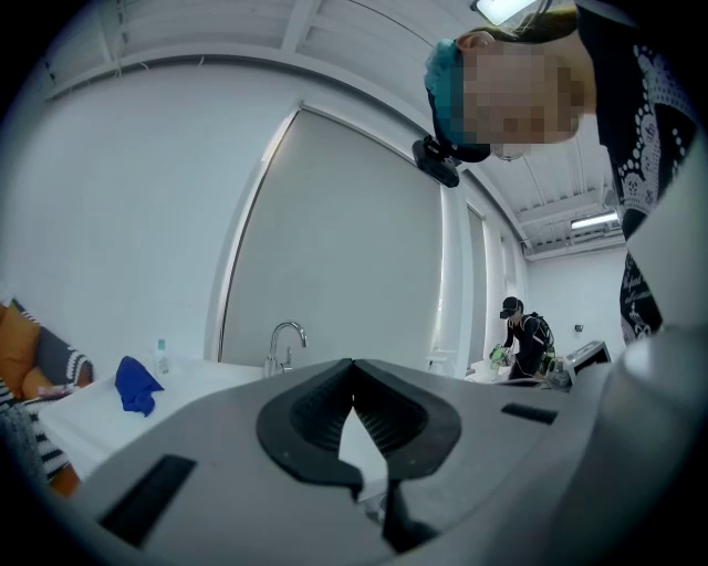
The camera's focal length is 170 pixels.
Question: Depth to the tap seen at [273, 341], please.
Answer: Along the camera's viewing axis, the tap seen at [273, 341] is 21.5 inches out.

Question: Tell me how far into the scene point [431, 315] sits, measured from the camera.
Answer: In this image, the depth of point [431, 315] is roughly 51.5 inches.

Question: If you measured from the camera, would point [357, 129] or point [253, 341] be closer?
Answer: Out of point [357, 129] and point [253, 341], closest to the camera is point [253, 341].

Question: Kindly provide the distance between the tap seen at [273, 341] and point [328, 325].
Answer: The Euclidean distance from the tap seen at [273, 341] to point [328, 325] measures 15.1 inches.

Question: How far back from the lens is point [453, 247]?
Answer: Point [453, 247] is at a depth of 56.1 inches.

